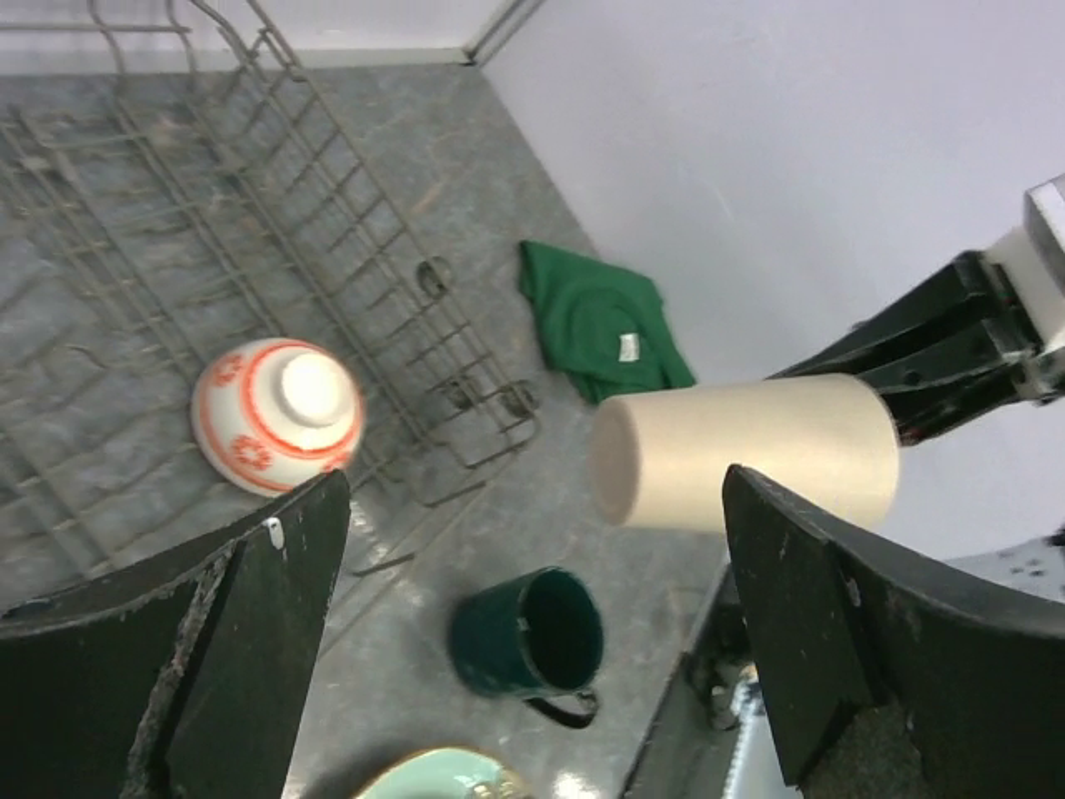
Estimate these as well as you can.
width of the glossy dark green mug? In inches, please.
Approx. 4.5 inches
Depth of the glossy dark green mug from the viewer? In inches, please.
Approx. 17.9 inches
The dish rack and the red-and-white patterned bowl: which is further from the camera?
The dish rack
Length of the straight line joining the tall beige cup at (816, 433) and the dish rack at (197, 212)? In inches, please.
Approx. 17.8 inches
